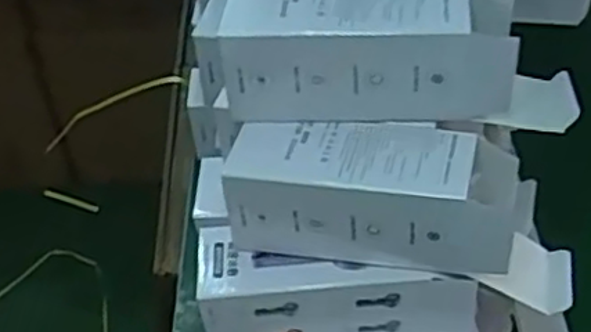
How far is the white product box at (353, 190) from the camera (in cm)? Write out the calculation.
Edges: (221, 176), (515, 206)
True size: about 20.4 cm
Size in pixels = sqrt((515 - 221)^2 + (206 - 176)^2) = 296 px
Focal length: about 840 px
Distance = focal length * true size / size in pixels = 840 * 20.4 / 296 = 57.9 cm
